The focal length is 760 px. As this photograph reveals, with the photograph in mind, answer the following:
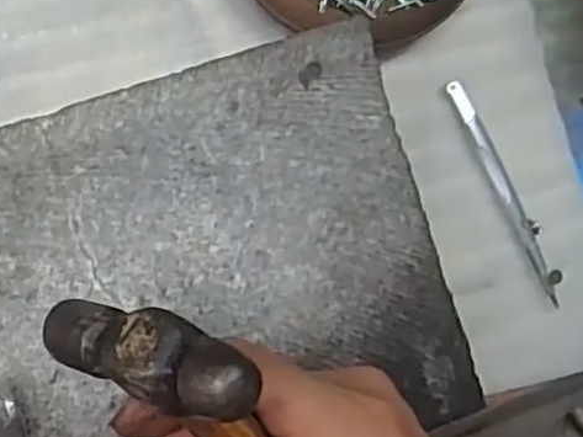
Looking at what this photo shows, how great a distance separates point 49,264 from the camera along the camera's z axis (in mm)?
253

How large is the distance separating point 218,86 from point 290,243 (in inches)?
2.45

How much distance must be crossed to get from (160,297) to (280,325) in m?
0.044

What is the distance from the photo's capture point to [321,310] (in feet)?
0.925

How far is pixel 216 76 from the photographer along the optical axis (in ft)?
0.904

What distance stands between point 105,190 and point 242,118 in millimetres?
56

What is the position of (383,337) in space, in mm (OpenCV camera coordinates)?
(31, 43, 289)

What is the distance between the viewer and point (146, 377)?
17.3 cm

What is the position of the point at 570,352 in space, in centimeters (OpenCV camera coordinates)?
(11.9, 5.9, 37.2)

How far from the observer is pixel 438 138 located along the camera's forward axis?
1.199 feet

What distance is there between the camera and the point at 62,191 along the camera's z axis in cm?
25.6

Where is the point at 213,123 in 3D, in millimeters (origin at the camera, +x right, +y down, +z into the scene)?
(-29, -34, 274)

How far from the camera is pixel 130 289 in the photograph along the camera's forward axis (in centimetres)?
26.1

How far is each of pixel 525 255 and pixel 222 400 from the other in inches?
9.28

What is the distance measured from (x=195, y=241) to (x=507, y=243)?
0.162 meters

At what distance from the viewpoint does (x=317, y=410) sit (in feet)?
0.679

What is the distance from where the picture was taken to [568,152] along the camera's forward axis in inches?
15.10
